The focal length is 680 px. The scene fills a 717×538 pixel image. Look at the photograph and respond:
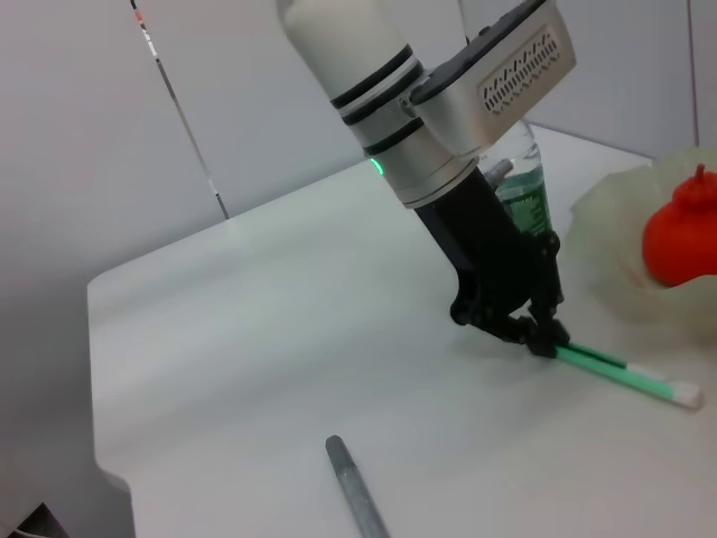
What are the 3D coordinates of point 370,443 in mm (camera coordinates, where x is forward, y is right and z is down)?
(464, 3, 118)

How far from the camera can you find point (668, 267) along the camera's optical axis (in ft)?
1.645

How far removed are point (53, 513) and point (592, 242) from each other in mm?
862

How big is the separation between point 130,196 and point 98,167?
52 mm

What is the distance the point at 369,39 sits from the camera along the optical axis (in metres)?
0.375

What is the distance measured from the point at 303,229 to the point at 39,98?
0.330m

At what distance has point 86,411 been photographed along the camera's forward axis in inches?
37.21

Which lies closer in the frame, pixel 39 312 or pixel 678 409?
pixel 678 409

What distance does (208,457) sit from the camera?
0.501 m

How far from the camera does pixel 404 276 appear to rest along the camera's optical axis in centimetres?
64.5

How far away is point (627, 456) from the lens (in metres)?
0.395

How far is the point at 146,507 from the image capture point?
474mm

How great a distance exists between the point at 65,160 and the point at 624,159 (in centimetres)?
63.7

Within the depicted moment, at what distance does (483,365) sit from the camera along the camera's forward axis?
50.0cm

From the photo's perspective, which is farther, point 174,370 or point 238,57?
point 238,57

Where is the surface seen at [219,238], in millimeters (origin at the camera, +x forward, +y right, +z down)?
(861, -187, -41)

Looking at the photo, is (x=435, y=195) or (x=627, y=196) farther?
(x=627, y=196)

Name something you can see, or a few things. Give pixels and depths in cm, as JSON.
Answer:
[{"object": "orange", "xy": [681, 235], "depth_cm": 49.0}, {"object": "bottle", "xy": [524, 191], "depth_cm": 53.6}]
